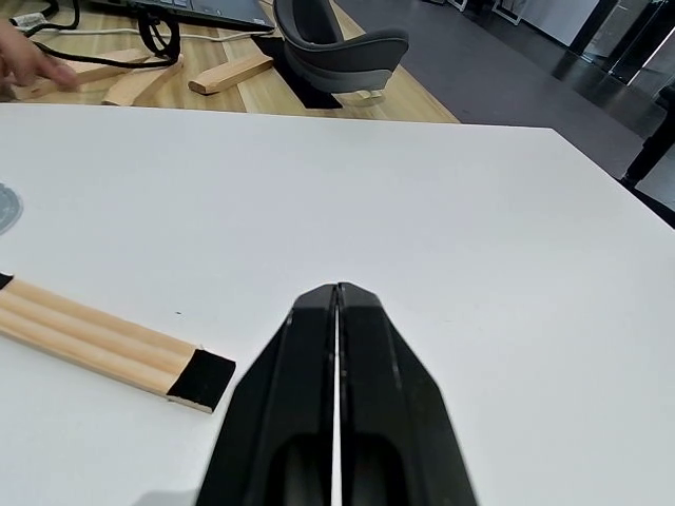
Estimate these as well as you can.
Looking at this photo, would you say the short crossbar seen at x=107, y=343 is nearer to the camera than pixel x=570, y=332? Yep.
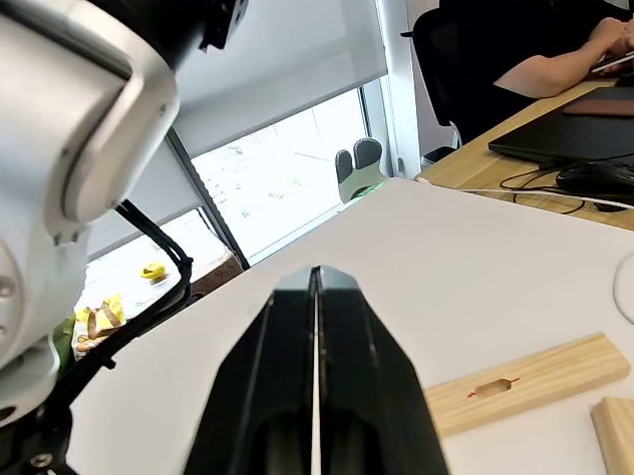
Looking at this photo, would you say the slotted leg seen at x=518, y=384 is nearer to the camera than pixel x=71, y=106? Nope.
